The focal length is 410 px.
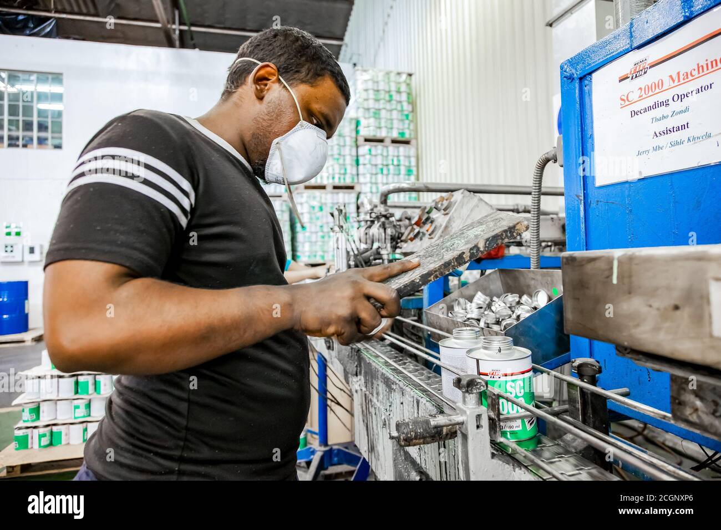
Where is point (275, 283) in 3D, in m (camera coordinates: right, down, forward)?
(-0.21, 0.04, 1.02)

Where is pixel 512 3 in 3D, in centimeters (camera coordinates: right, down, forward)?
(138, -237, 371)

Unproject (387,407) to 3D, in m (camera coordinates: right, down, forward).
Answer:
(0.09, 0.45, 1.28)

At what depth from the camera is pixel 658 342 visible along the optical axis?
564 mm

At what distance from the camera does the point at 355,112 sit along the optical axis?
235 inches

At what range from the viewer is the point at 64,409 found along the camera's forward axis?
3520 millimetres

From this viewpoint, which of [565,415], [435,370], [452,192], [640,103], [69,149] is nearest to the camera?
[565,415]

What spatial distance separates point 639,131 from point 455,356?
94 centimetres

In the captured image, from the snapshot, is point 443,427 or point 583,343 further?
point 583,343

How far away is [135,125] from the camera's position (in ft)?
2.53

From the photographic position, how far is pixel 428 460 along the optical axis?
1000 millimetres

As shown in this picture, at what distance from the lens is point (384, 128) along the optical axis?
595 cm

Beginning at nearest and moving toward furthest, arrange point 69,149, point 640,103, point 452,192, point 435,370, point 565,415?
point 565,415 → point 640,103 → point 435,370 → point 452,192 → point 69,149

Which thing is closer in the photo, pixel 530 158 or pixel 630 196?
pixel 630 196

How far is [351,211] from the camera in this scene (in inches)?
254

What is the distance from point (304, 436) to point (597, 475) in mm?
2901

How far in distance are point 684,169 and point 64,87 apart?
29.3 feet

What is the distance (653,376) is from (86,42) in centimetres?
920

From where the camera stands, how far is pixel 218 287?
0.88m

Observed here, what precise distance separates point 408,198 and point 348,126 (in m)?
1.39

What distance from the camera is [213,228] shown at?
86cm

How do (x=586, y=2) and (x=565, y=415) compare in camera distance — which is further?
(x=586, y=2)

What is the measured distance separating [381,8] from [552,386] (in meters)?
7.09
